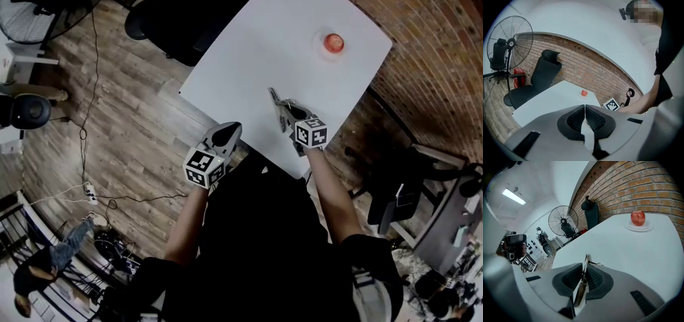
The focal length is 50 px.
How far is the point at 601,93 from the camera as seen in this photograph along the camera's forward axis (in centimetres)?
97.0

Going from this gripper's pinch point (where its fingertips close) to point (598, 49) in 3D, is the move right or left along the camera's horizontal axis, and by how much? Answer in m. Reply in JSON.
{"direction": "right", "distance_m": 0.223}

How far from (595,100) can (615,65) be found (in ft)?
2.47

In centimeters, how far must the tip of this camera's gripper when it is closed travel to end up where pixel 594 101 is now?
52.8

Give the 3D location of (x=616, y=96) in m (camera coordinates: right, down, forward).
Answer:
(0.835, 0.405, 1.050)

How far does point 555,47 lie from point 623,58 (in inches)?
51.58

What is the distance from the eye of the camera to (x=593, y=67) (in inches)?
32.94

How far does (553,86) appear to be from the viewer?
485 mm

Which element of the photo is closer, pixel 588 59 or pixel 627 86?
pixel 588 59

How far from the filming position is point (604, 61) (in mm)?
833

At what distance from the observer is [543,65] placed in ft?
2.00

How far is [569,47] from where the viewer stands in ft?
2.37

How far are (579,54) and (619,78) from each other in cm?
99.4

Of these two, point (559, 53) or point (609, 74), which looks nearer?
point (559, 53)

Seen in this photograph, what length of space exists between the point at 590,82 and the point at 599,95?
0.38m

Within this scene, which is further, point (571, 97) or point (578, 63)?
point (578, 63)

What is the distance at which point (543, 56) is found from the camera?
22.86 inches

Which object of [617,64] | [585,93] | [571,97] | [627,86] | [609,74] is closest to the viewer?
[571,97]

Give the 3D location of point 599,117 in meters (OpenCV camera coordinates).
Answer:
(0.024, 0.056, 0.061)

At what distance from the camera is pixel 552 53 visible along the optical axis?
57.9 centimetres

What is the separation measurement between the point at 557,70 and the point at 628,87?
1.70m

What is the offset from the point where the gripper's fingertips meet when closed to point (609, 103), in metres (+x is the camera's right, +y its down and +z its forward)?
(0.127, 0.065, 0.110)

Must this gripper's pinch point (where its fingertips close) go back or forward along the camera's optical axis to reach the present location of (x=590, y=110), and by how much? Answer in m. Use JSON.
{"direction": "back", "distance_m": 0.027}

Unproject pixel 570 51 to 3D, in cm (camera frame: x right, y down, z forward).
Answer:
(-23.5, -51.4, 74.0)

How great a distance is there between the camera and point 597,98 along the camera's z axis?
991 mm

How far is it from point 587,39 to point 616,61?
0.62 meters

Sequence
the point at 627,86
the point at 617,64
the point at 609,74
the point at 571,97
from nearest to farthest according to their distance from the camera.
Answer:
the point at 571,97
the point at 617,64
the point at 609,74
the point at 627,86
